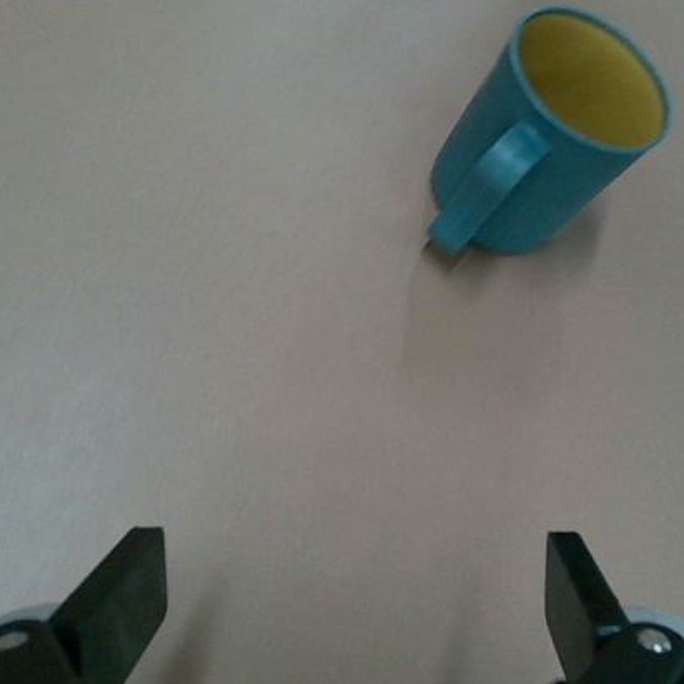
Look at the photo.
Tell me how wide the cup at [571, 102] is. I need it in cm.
7.0 cm

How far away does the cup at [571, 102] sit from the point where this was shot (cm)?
30.9 cm

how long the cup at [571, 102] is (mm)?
113 mm

